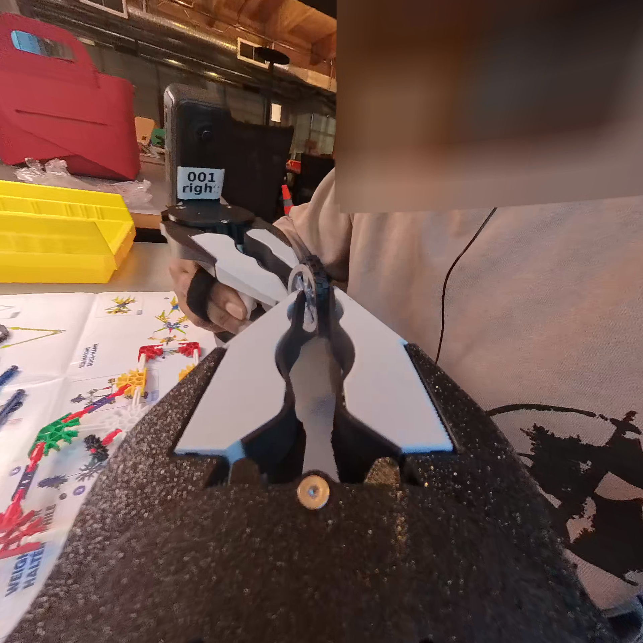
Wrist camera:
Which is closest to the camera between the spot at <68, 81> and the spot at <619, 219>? The spot at <619, 219>
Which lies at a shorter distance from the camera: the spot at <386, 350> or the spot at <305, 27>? The spot at <386, 350>
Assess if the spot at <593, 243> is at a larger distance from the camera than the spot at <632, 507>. Yes
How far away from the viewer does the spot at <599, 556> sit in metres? 0.166 m
